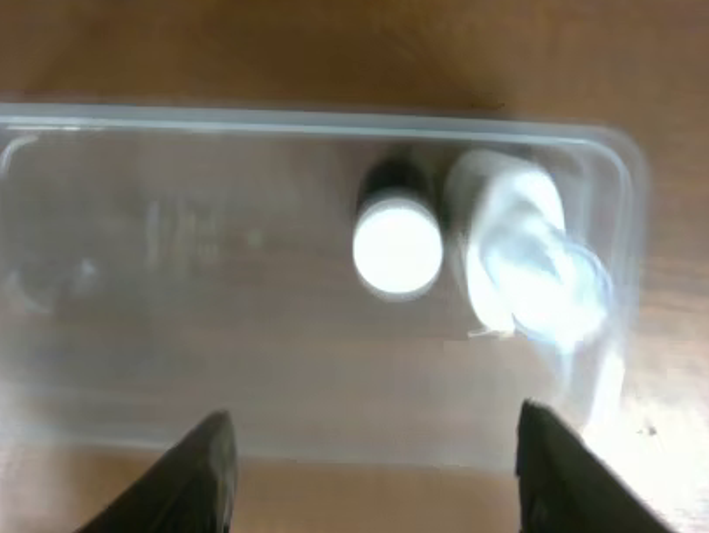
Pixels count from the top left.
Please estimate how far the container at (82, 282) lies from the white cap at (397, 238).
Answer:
8.6 in
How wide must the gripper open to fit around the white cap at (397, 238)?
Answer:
1.2 in
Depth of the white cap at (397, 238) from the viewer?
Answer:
7.4 in
